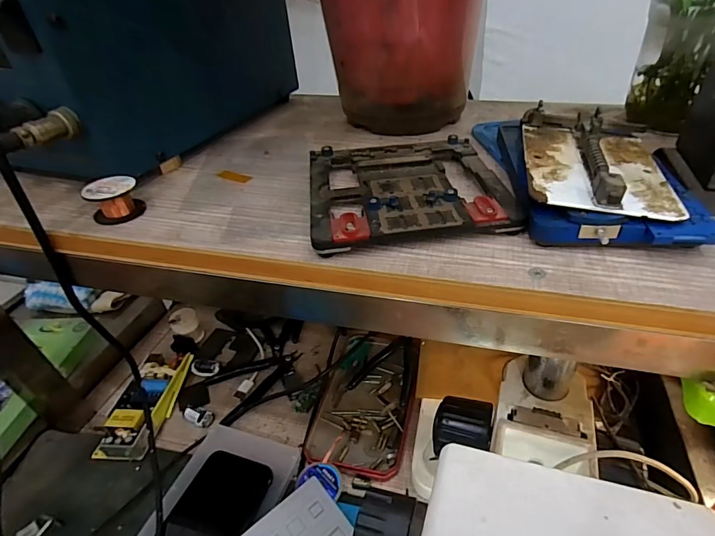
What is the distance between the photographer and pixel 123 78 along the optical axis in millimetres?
273

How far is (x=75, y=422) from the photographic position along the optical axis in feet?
1.70

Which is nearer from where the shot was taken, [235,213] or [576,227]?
[576,227]

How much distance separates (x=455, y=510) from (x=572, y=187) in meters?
0.17

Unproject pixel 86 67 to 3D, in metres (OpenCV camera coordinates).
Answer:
(-0.154, -0.115, 0.249)

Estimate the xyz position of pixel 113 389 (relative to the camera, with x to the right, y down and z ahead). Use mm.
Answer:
(-305, 155, 546)

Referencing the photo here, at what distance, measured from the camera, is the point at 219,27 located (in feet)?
1.14

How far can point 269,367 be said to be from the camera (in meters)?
0.54

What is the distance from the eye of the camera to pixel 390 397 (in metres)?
0.49

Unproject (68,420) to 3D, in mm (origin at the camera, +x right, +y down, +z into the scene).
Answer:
(-336, 179, 511)

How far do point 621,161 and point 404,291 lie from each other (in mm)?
161

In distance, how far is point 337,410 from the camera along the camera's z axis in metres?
0.48

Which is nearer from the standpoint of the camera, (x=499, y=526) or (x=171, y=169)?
(x=499, y=526)

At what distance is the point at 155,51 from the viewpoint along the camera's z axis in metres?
0.29

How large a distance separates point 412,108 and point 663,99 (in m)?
0.20

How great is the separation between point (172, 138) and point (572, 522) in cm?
33.4

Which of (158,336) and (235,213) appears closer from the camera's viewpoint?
(235,213)

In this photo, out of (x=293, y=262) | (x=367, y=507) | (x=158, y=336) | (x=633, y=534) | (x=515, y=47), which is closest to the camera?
(x=633, y=534)

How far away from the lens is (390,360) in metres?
0.52

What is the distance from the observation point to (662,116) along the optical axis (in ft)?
1.02

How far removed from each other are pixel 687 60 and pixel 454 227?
0.852 ft

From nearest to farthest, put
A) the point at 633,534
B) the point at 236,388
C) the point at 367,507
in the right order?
the point at 633,534 < the point at 367,507 < the point at 236,388

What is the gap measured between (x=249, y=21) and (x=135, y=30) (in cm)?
12.6
